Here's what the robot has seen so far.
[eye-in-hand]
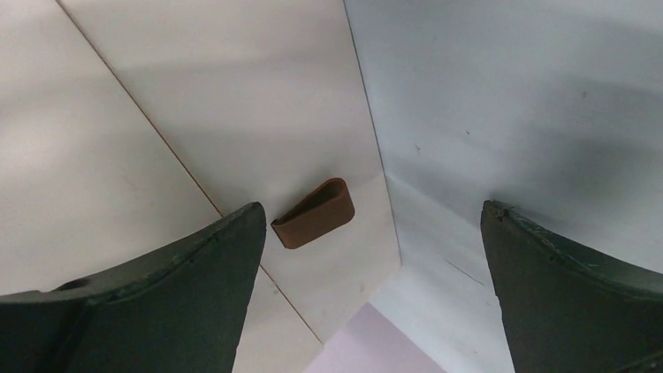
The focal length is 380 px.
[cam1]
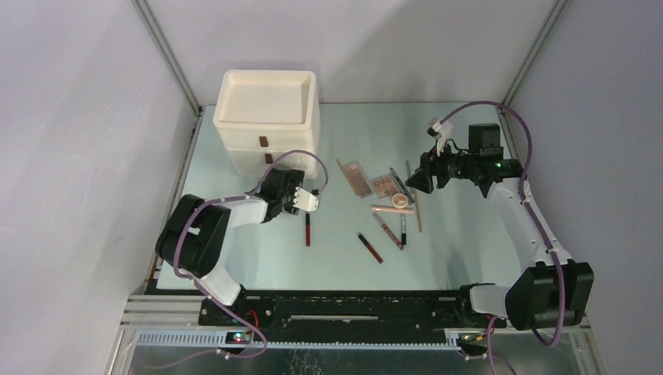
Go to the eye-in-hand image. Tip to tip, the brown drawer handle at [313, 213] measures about 35 mm.
